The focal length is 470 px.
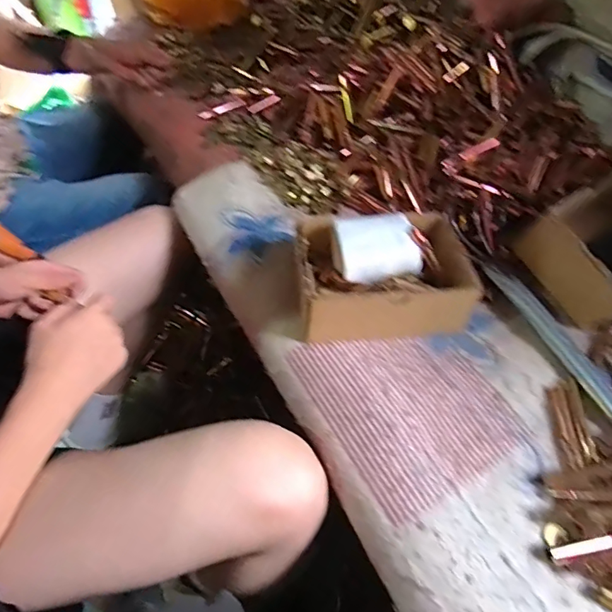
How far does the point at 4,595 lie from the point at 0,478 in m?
0.096

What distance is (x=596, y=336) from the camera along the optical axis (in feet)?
1.706

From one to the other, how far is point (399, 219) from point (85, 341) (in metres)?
0.357

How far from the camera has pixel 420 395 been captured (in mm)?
471

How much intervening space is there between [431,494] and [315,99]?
61.5 cm

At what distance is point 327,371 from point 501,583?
0.757 ft

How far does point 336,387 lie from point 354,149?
0.396m

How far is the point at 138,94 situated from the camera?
90.0cm

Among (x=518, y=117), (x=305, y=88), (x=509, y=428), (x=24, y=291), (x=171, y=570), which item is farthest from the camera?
(x=305, y=88)

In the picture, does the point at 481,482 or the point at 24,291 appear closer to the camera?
the point at 481,482

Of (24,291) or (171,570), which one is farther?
(24,291)

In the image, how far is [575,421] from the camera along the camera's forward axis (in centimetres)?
45.2

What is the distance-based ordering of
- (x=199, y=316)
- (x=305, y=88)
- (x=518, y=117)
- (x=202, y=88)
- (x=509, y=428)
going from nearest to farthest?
(x=509, y=428) < (x=518, y=117) < (x=305, y=88) < (x=202, y=88) < (x=199, y=316)

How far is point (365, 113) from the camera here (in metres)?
0.715

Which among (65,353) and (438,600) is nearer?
(438,600)

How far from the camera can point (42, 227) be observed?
0.812m

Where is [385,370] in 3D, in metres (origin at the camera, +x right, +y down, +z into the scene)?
(0.083, 0.068, 0.489)

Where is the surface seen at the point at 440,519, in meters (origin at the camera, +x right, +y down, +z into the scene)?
(0.114, 0.181, 0.394)

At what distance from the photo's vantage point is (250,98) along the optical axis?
80.9cm

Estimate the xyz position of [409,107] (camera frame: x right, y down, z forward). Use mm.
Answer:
(154, -295, 692)

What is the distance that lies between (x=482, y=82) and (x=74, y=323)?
640mm

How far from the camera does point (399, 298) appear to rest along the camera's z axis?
1.518ft

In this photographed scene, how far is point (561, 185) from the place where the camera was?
63.6 cm
